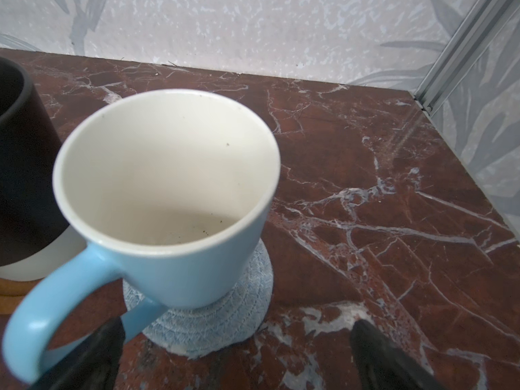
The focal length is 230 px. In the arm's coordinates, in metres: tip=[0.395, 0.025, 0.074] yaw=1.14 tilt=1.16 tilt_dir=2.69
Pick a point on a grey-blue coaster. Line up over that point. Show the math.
Grey-blue coaster: at (198, 331)
Spot straight below the gripper: (225, 355)
Offset right in the image ~ -0.017 m
Offset up in the image ~ 0.011 m
Image right, in the arm's axes = (cos(yaw), sin(yaw)) = (cos(1.14), sin(1.14)) = (0.418, 0.909)
Image up, in the arm's axes = (-sin(yaw), cos(yaw)) = (-0.909, 0.418)
Move = offset right * image right + offset up * image up = -0.017 * (0.418, 0.909) + 0.011 * (-0.909, 0.418) = (-0.017, -0.011) m
Goal = tip + move = (0.395, 0.025) + (-0.017, -0.011) = (0.378, 0.014) m
Length of the move = sqrt((-0.017)**2 + (-0.011)**2) = 0.02025 m
Lined up to begin with (within 0.02 m)? 0.02025 >= 0.02, so no
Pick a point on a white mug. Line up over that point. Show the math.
White mug: at (200, 144)
Spot straight below the gripper: (225, 355)
Offset right in the image ~ -0.018 m
Offset up in the image ~ 0.080 m
Image right, in the arm's axes = (cos(yaw), sin(yaw)) = (cos(1.14), sin(1.14)) = (0.418, 0.909)
Image up, in the arm's axes = (-sin(yaw), cos(yaw)) = (-0.909, 0.418)
Move = offset right * image right + offset up * image up = -0.018 * (0.418, 0.909) + 0.080 * (-0.909, 0.418) = (-0.080, 0.017) m
Goal = tip + move = (0.395, 0.025) + (-0.080, 0.017) = (0.315, 0.042) m
Length of the move = sqrt((-0.080)**2 + 0.017**2) = 0.082 m
Lined up to begin with (within 0.02 m)? 0.082 >= 0.02, so no
